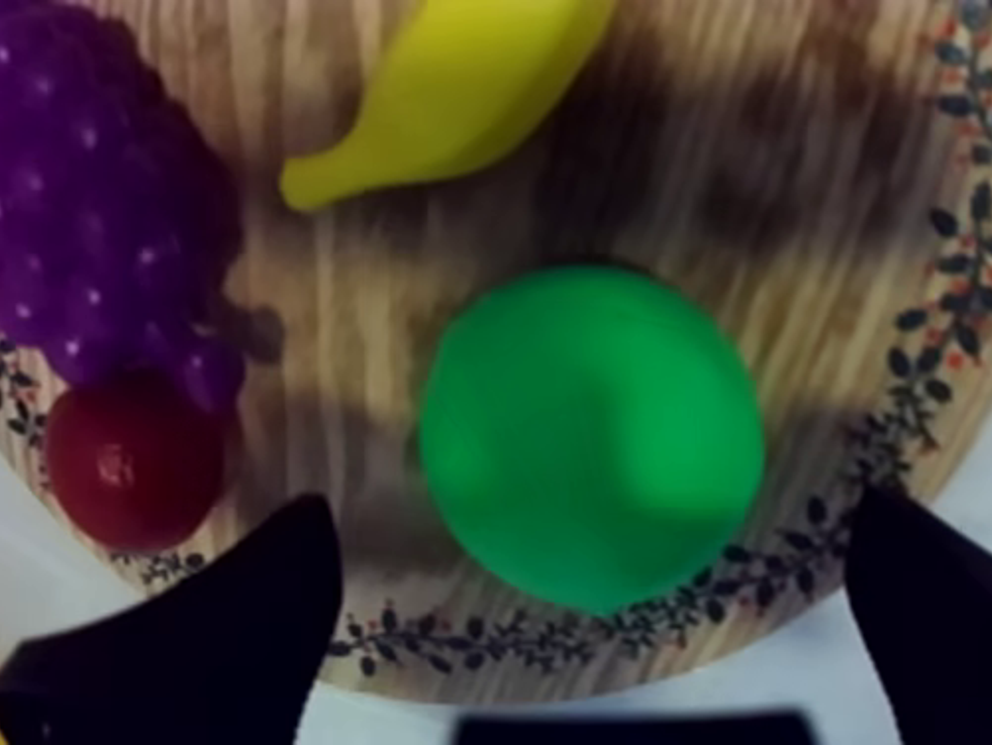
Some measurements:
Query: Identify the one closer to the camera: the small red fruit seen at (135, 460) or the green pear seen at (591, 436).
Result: green pear
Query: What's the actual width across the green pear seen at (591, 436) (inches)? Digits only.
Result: 2.6
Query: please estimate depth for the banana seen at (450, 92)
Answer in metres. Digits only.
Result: 0.142
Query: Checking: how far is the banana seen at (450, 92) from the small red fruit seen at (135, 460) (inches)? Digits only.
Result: 4.4
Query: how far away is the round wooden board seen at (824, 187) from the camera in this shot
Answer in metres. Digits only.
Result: 0.169
